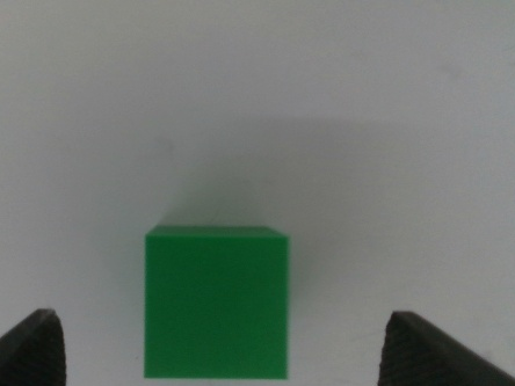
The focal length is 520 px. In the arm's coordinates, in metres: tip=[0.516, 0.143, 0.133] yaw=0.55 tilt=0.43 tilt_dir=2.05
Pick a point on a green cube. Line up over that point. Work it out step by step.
Green cube: pixel (216, 267)
Going straight down, the gripper lands at: (205, 318)
Error right in the image: about 0.004 m
Error up in the image: about 0.018 m
Image right, in the arm's axes = (cos(yaw), sin(yaw)) = (cos(0.55), sin(0.55)) = (0.853, 0.523)
Image up, in the arm's axes = (-sin(yaw), cos(yaw)) = (-0.523, 0.853)
Move = error right * image right + error up * image up = 0.004 * (0.853, 0.523) + 0.018 * (-0.523, 0.853) = (-0.006, 0.017) m
Goal = tip + move = (0.516, 0.143) + (-0.006, 0.017) = (0.510, 0.160) m
Length of the move = sqrt((-0.006)^2 + 0.017^2) = 0.018 m
Already lined up (within 0.02 m)? 0.018 < 0.02, so yes
